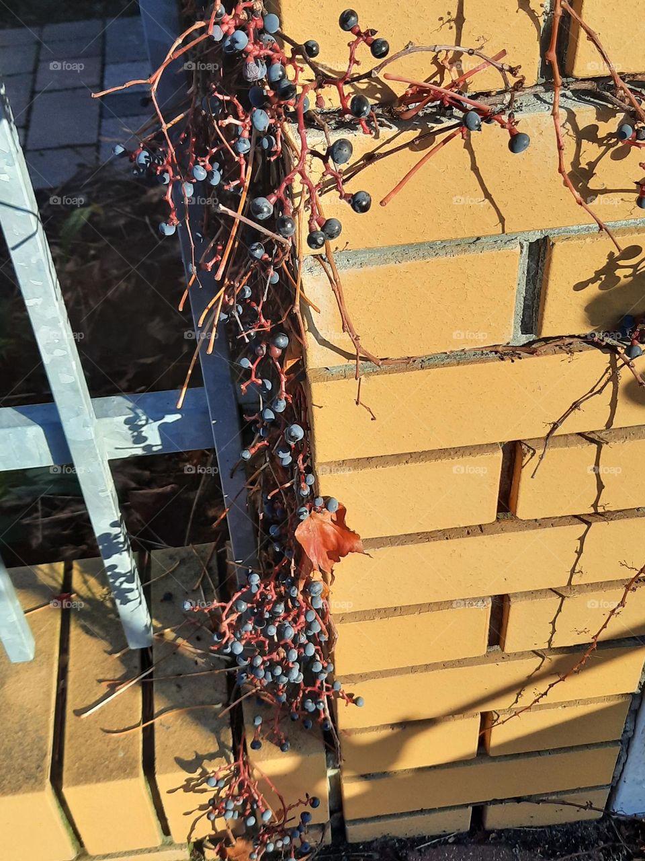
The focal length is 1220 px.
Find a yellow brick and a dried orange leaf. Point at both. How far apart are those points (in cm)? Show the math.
Yellow brick: pixel (104, 755), depth ≈ 95.8 cm
Dried orange leaf: pixel (328, 538), depth ≈ 81.4 cm
Offset across the image ≈ 25.2 cm
Depth offset = 95.8 - 81.4 = 14.4 cm
Total distance = √(offset across the image² + depth offset²) = √(25.2² + 14.4²) = 29.0 cm
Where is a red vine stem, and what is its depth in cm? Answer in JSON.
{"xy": [419, 166], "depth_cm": 68.1}
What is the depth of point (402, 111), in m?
0.689
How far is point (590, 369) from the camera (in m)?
0.791
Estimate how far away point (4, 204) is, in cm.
73.7
